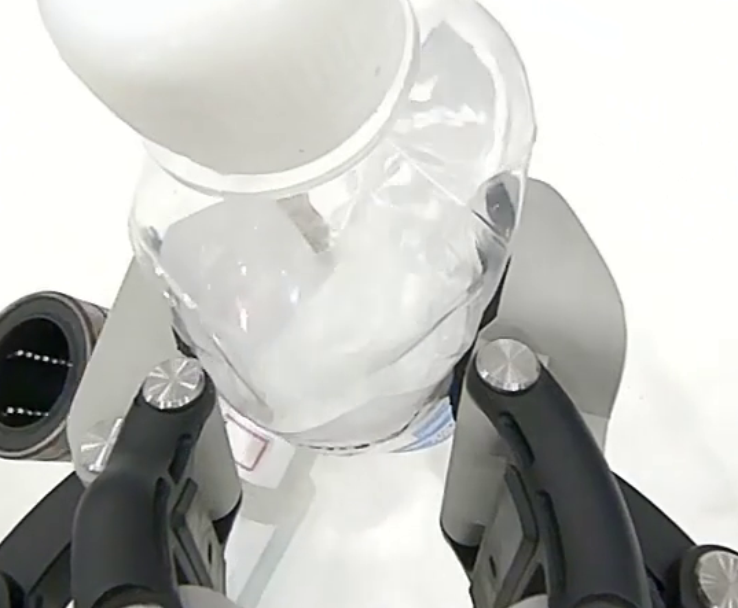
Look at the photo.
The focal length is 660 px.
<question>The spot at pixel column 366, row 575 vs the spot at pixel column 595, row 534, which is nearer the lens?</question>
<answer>the spot at pixel column 595, row 534</answer>
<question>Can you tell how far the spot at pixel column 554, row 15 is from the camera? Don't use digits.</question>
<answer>two hundred fifty-two millimetres</answer>
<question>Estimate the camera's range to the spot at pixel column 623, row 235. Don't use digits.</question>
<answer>two hundred twenty-four millimetres</answer>
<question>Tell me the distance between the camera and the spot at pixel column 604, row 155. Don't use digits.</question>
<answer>two hundred thirty-two millimetres</answer>
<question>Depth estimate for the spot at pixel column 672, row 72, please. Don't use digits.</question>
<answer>two hundred thirty millimetres</answer>
